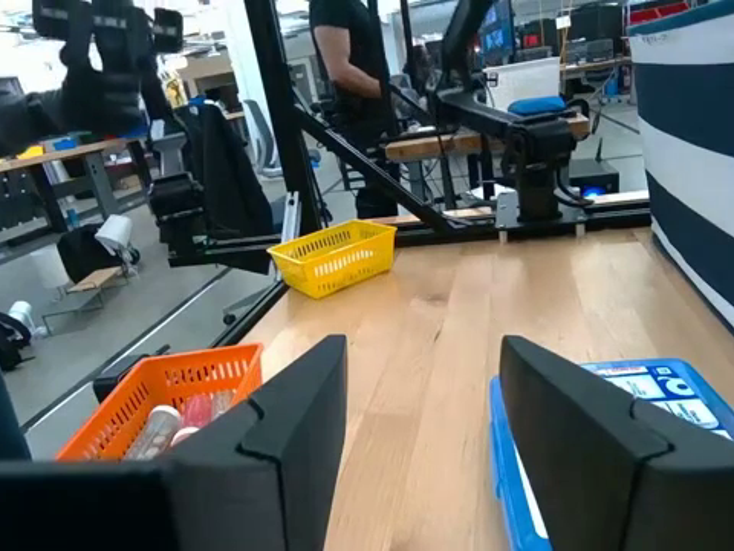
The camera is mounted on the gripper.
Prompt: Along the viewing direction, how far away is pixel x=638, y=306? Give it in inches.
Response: Its depth is about 18.9 in.

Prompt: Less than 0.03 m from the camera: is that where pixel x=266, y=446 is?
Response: Nope.

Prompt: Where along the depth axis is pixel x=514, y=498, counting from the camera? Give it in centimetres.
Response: Looks like 26.8 cm.

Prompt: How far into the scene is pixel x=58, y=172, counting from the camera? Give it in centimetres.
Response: 349.3 cm.

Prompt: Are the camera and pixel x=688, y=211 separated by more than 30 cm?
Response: Yep.

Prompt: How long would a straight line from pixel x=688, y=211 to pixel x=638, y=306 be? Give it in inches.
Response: 4.1 in

